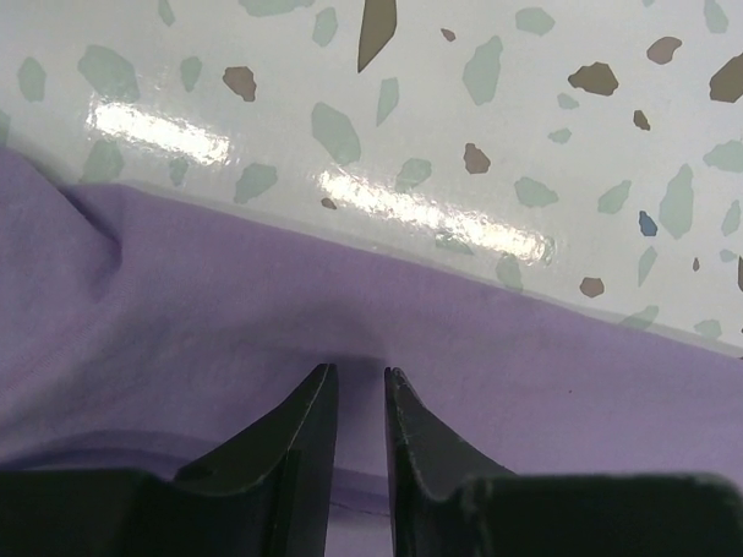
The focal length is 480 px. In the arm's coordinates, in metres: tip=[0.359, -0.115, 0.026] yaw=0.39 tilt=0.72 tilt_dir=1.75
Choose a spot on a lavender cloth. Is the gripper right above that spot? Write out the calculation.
Lavender cloth: at (153, 323)
Where the gripper would land: (354, 365)
Gap right in the picture ≈ -0.060 m
Gap up in the picture ≈ 0.017 m
Picture right, in the arm's axes = (cos(yaw), sin(yaw)) = (cos(0.39), sin(0.39)) = (0.925, 0.380)
Picture up, in the arm's axes = (-sin(yaw), cos(yaw)) = (-0.380, 0.925)
Move = gap right · picture right + gap up · picture up = -0.060 · (0.925, 0.380) + 0.017 · (-0.380, 0.925) = (-0.062, -0.007) m
Target = tip + move = (0.359, -0.115) + (-0.062, -0.007) = (0.297, -0.122) m
Length of the move = √((-0.062)² + (-0.007)²) = 0.062 m
Lined up (within 0.02 m)? 0.062 ≥ 0.02, so no
